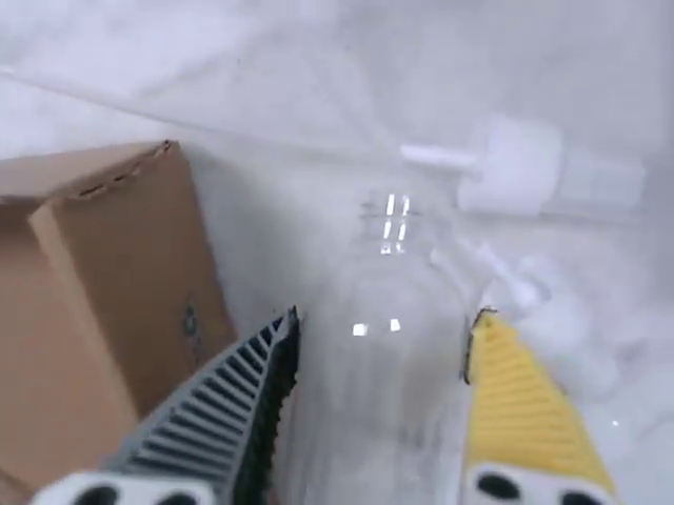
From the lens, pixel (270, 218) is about 13.3 cm away.
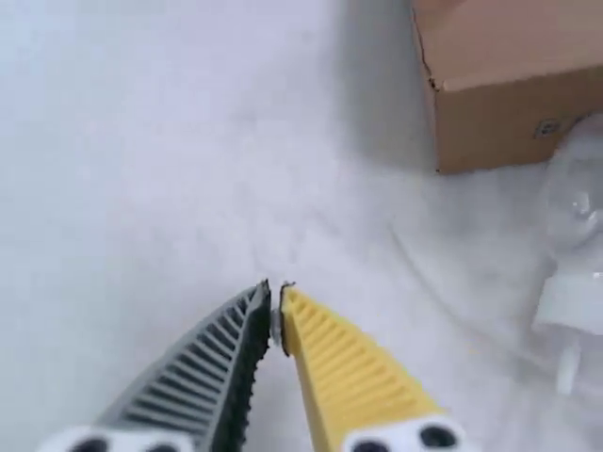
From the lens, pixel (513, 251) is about 14.9 cm away.
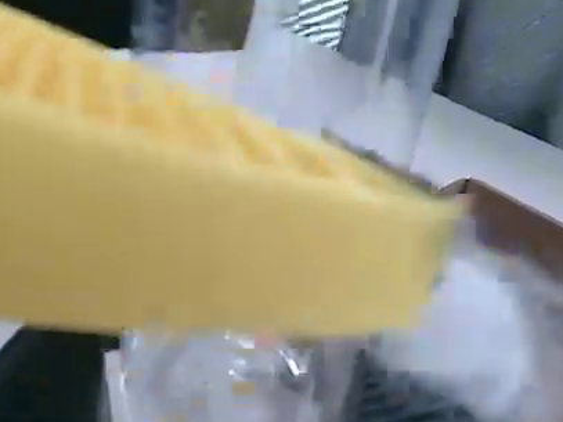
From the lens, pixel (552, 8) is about 47.1 cm away.
